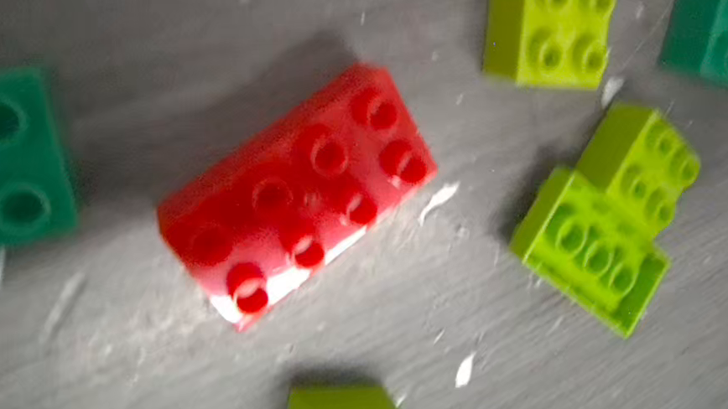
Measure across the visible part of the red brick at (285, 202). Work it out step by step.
Physical size ≈ 6.3 cm
Endpoints: (190, 275), (408, 110)
Size in the image = √((408 - 190)² + (275 - 110)²) = 273 px
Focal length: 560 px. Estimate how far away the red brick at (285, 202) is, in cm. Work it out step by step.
Distance = focal length × physical size / size in the image = 560 × 6.3 / 273 = 12.9 cm
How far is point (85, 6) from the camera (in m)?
0.124
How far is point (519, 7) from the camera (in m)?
0.158
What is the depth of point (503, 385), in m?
0.204
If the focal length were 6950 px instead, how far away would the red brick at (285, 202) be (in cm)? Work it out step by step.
Distance = focal length × physical size / size in the image = 6950 × 6.3 / 273 = 160.4 cm
